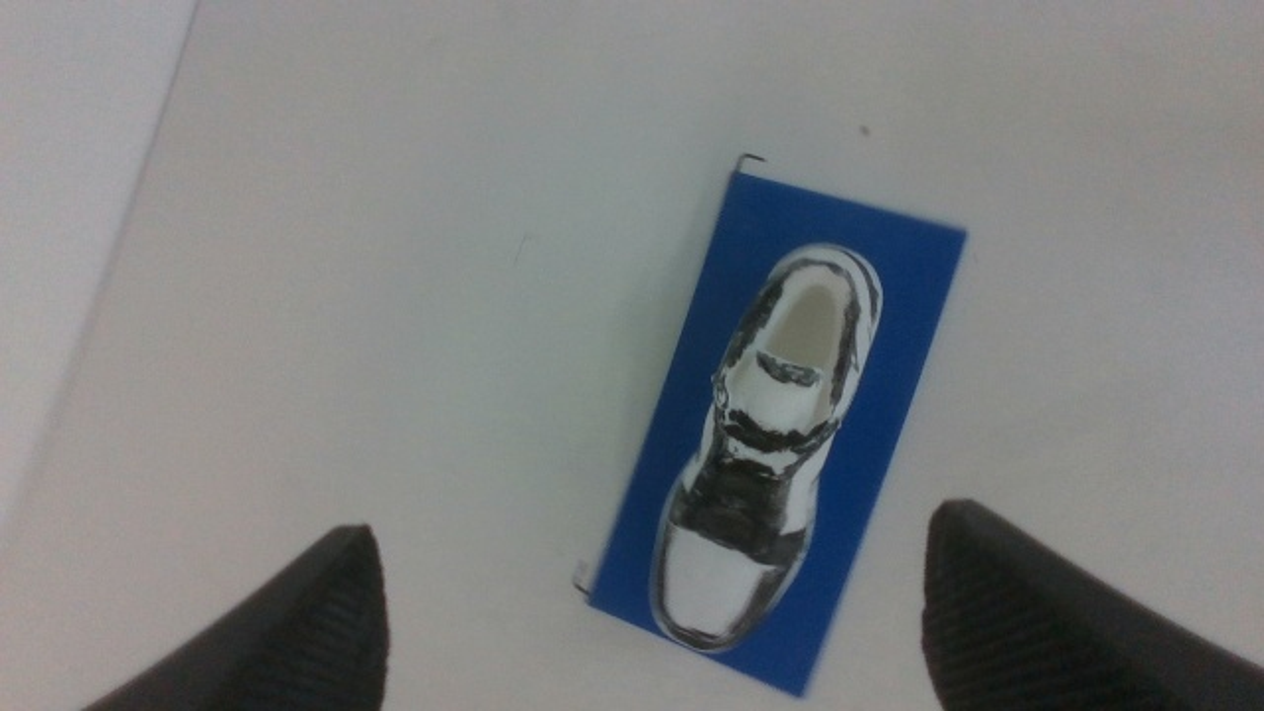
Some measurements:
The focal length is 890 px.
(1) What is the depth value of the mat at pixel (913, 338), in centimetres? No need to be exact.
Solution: 36 centimetres
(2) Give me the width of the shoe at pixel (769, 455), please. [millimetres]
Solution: 45 millimetres
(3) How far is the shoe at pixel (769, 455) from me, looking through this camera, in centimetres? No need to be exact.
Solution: 32 centimetres
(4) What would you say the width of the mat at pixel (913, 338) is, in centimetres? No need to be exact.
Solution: 10 centimetres
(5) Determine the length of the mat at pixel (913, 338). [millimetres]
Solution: 193 millimetres
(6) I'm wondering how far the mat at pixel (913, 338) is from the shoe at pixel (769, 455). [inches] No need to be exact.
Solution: 3 inches
